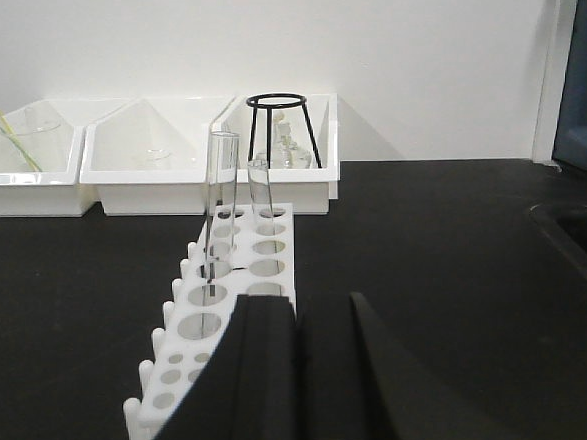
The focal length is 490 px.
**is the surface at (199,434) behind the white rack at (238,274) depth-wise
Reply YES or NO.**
NO.

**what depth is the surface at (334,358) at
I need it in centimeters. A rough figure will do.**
9 centimeters.

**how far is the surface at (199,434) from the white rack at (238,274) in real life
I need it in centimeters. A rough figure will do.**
23 centimeters.

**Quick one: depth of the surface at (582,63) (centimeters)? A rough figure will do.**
70 centimeters.

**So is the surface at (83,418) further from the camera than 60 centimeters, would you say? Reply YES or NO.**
NO.

